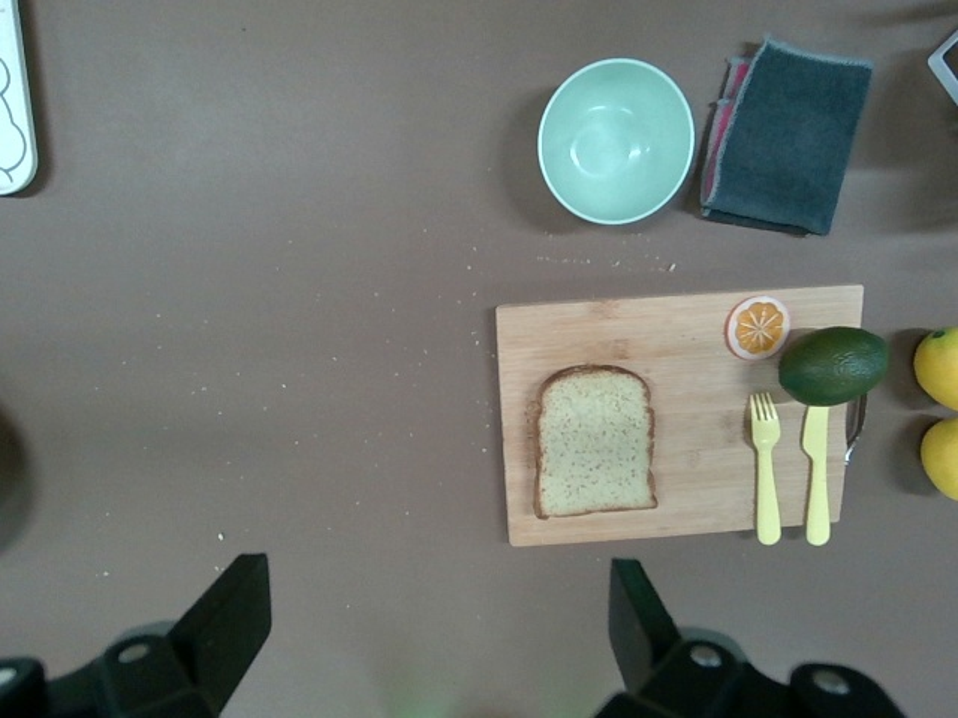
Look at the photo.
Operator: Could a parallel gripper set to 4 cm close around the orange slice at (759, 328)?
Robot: No.
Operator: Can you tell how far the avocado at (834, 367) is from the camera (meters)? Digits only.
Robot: 0.468
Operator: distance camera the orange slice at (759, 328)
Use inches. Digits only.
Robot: 20.2
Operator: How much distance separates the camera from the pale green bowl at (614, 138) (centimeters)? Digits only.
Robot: 47.8
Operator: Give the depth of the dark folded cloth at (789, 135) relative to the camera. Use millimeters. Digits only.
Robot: 476
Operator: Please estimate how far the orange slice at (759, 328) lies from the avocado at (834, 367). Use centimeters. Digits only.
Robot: 7.0
